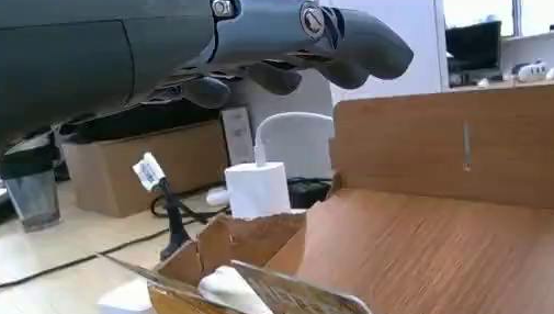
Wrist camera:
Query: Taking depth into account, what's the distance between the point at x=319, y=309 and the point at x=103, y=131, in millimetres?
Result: It comes to 705 millimetres.
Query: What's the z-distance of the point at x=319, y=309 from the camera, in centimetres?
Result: I'd estimate 12.6 centimetres.
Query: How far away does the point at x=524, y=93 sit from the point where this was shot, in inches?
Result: I'd estimate 8.9 inches.
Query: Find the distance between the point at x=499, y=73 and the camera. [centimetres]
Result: Roughly 273.4 centimetres from the viewpoint.
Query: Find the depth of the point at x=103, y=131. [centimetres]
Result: Its depth is about 76.4 centimetres.
